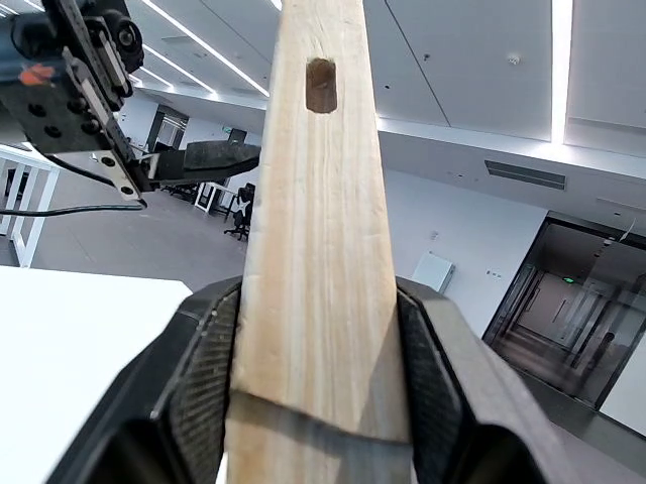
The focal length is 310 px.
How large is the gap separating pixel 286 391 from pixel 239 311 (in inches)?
0.92

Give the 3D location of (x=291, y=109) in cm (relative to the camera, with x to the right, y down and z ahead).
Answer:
(-1.0, -5.2, 10.5)

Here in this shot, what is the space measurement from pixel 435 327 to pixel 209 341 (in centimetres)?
4.8

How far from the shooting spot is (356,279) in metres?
0.08

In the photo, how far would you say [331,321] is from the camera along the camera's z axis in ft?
0.26

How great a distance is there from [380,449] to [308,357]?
25 millimetres

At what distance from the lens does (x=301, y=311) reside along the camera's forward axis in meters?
0.08

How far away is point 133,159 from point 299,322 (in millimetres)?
171

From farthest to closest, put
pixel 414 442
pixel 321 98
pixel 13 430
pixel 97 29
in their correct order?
pixel 13 430 → pixel 97 29 → pixel 321 98 → pixel 414 442

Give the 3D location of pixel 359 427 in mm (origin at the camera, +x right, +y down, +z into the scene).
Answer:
(9, 37, 69)

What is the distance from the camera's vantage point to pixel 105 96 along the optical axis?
156 millimetres

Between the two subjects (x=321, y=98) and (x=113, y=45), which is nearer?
(x=321, y=98)

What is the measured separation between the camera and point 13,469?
0.27 metres

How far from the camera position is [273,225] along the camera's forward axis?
8.9 cm

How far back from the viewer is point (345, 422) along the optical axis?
0.226ft

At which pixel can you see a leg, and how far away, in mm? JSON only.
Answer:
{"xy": [318, 203], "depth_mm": 92}

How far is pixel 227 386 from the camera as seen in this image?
0.07m

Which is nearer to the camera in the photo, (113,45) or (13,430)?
(113,45)
